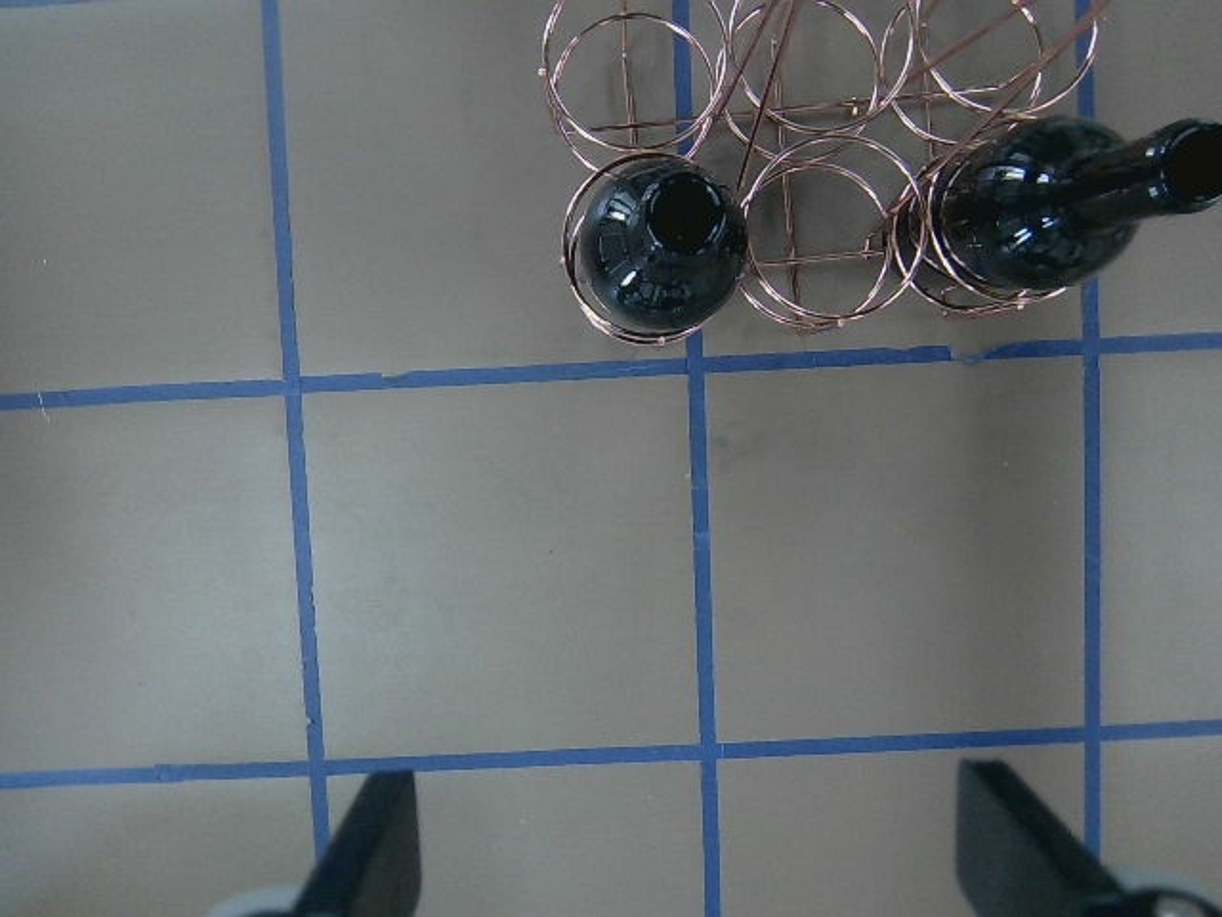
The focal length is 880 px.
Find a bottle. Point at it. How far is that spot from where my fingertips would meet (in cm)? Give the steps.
Where the fingertips would meet: pixel (682, 784), depth ≈ 16.0 cm
Bottle: pixel (663, 230), depth ≈ 27.6 cm
Forward = object depth - fingertip depth = 27.6 - 16.0 = 11.6 cm
Right of the fingertips ≈ 0.2 cm
Down from the fingertips ≈ -13.0 cm
Distance = √(forward² + right² + down²) = √(11.6² + 0.2² + (-13.0)²) = 17.4 cm
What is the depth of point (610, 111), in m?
0.52
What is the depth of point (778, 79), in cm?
51.9
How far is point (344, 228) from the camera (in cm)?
52.7
